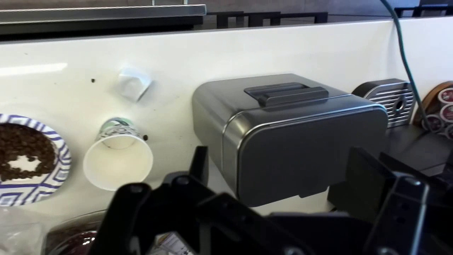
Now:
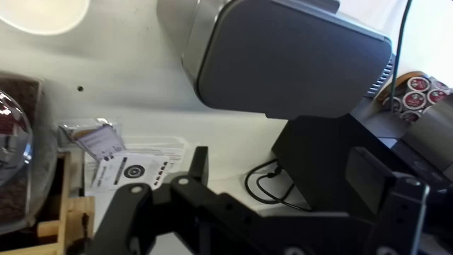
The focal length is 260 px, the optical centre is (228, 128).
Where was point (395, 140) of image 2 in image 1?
[442, 167]
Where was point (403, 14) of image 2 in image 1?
[400, 49]
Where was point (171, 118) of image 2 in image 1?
hidden
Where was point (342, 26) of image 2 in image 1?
[332, 117]
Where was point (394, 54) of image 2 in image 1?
[408, 82]
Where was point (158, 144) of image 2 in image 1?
hidden
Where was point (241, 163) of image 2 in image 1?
hidden
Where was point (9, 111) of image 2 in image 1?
hidden
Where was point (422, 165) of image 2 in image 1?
out of view
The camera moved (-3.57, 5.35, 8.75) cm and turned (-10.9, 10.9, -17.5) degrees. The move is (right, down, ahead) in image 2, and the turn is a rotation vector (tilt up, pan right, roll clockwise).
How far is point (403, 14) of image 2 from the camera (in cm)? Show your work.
Match in image 1: (400, 49)
Lens distortion: small
With the camera's turn undone = (400, 49) rotated by (10.9, -10.9, 17.5) degrees = (365, 51)
Shift in x = 365 − 403 = -38 px
Pixels from centre = 365 − 228 = 137 px
Depth = (focal length × move right − pixels from centre × move ahead) ÷ shift = (260 × (-3.57) − 137 × 8.75) ÷ (-38) = (-928.2 − 1198.75) ÷ (-38) = -2126.95 ÷ (-38) = 56.0 cm
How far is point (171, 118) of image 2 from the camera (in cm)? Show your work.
Match in image 1: hidden, so can't triangulate
Depth ≈ 52.3 cm
